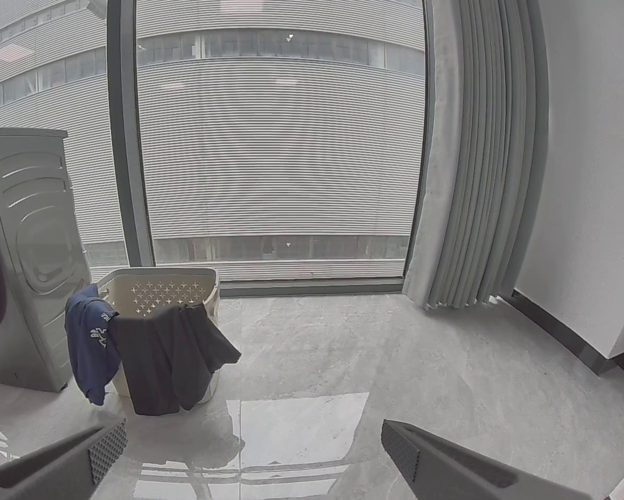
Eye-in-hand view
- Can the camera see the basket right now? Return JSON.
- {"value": true}
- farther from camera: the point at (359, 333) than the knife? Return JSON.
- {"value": null}
